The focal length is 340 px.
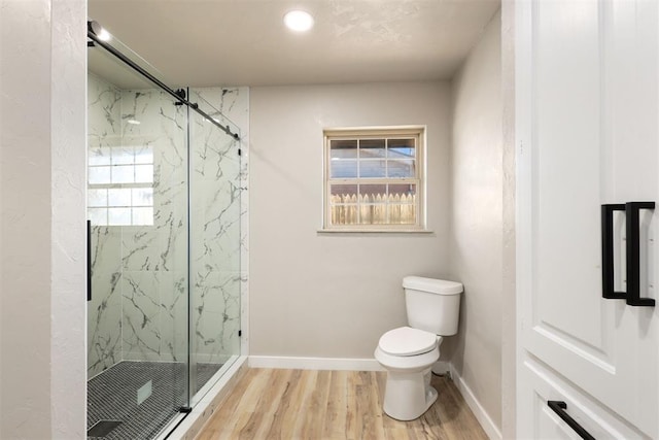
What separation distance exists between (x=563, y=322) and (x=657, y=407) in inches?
10.4

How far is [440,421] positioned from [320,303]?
4.03 feet

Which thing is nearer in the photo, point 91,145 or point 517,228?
point 517,228

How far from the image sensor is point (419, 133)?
2945 mm

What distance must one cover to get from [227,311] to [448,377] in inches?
74.2

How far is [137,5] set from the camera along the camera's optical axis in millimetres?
1844

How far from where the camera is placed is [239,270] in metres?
2.93

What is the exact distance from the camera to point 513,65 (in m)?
1.06

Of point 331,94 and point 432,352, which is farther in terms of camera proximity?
point 331,94

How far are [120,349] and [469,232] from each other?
2566mm

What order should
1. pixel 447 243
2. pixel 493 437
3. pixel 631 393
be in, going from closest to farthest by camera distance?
pixel 631 393 < pixel 493 437 < pixel 447 243

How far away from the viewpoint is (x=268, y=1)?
1.82m

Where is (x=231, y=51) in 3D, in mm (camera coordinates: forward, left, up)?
(2330, 684, 1174)

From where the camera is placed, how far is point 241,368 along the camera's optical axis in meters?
2.75

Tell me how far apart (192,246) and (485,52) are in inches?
89.1

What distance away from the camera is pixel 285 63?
8.23ft

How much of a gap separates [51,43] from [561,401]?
1.54 meters

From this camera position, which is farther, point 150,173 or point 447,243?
point 447,243

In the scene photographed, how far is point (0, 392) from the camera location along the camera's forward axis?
0.83m

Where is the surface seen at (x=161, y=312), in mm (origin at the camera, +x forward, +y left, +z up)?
(2264, 1137, -626)

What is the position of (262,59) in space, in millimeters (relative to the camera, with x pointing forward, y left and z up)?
(2447, 492, 1173)

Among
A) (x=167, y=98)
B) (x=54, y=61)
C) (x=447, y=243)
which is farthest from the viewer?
(x=447, y=243)

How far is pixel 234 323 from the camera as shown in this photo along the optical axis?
2.88m
